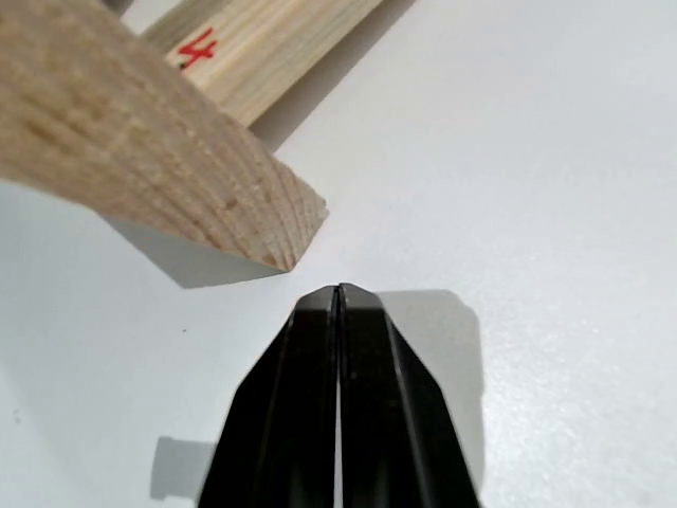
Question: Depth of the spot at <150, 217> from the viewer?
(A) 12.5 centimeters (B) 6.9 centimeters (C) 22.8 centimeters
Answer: (B) 6.9 centimeters

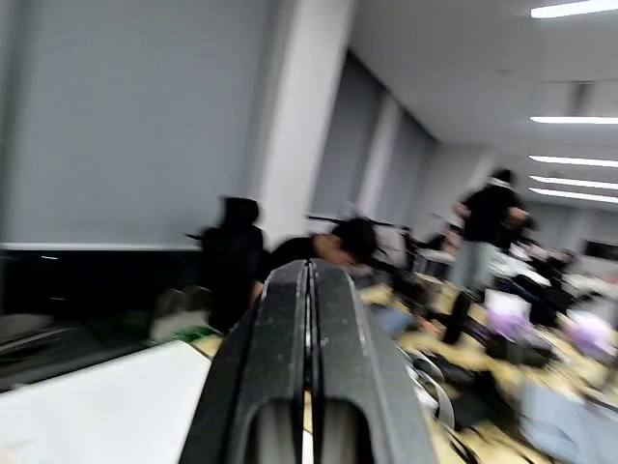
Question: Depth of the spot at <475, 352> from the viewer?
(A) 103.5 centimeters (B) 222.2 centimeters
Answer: (A) 103.5 centimeters

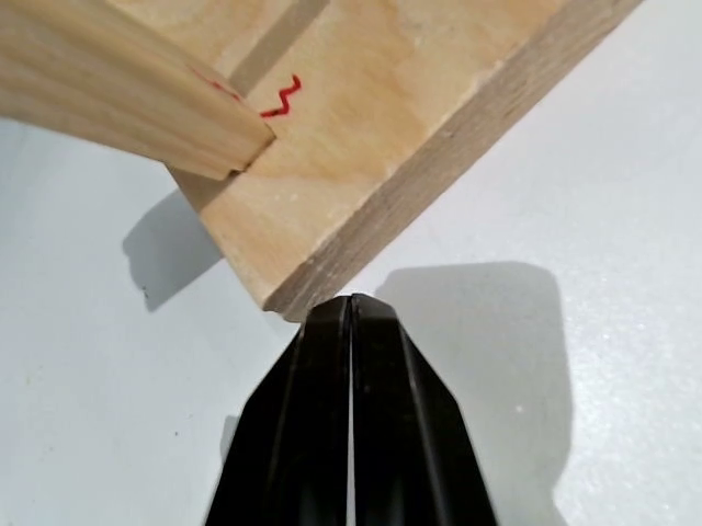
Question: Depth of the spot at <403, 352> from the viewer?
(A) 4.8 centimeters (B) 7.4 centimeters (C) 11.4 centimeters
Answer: (B) 7.4 centimeters

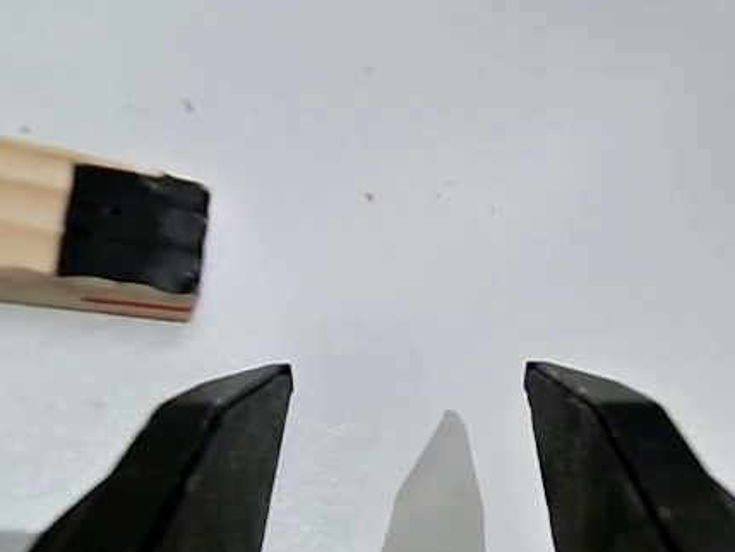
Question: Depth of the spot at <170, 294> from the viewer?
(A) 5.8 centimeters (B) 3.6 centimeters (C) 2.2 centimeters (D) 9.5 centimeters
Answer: (D) 9.5 centimeters

